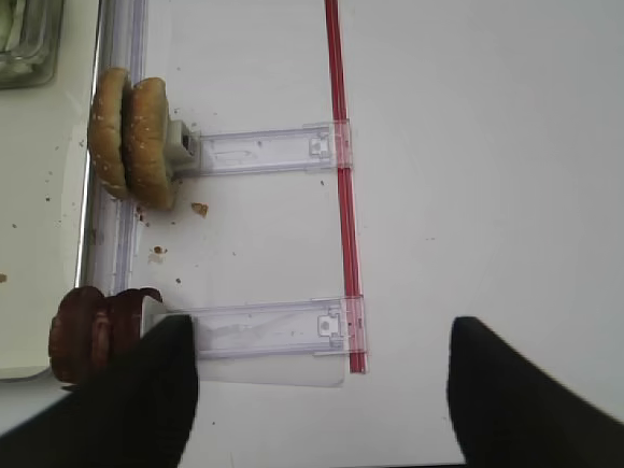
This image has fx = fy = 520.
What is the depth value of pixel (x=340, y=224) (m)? 0.384m, roughly.
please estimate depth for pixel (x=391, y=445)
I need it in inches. 13.4in from the camera.
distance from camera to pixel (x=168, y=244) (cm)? Estimated at 38.8cm.
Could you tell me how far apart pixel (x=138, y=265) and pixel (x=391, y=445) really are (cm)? Roughly 21.3cm in a straight line.
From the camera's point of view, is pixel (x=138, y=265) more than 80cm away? Nope.
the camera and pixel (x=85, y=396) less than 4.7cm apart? Nope.
